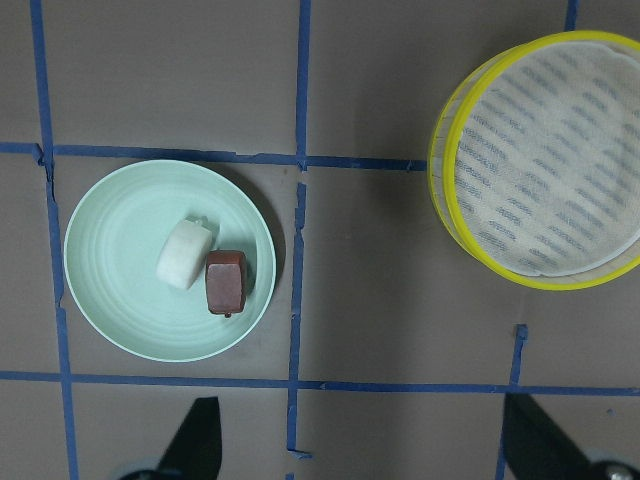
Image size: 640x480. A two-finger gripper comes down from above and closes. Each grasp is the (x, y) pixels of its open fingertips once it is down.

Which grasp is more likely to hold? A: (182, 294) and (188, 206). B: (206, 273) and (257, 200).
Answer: A

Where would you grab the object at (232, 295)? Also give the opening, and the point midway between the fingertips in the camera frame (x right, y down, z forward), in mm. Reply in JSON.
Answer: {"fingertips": [[191, 295], [233, 232]], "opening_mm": 77, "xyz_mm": [-108, 22, 454]}

